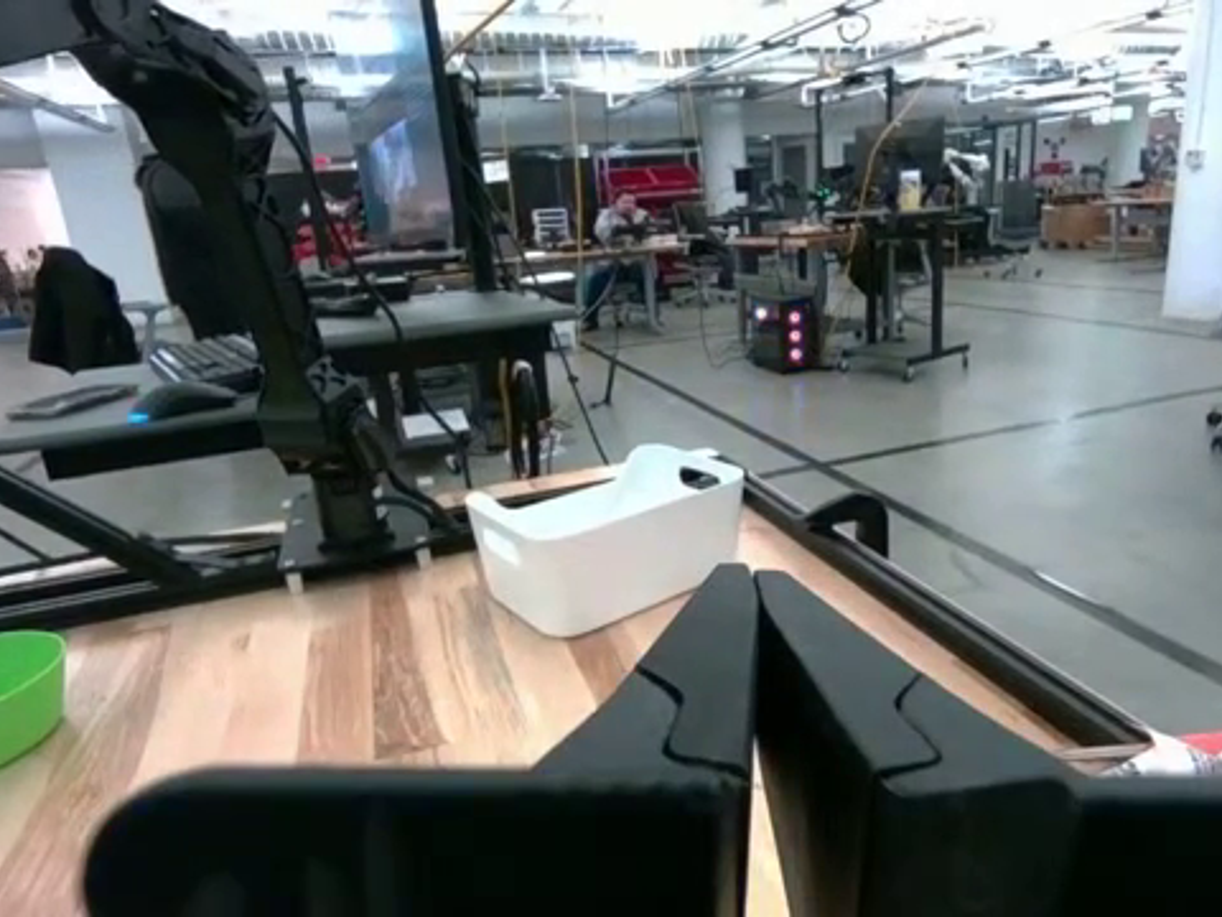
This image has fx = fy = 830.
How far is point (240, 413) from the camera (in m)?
1.103
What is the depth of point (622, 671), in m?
0.545
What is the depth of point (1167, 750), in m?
0.258
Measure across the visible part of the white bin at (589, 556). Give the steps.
True size: about 20.7 cm
Edge pixels: (484, 575), (739, 504)
Size in the image = sqrt((739 - 484)^2 + (575 - 504)^2) = 265 px
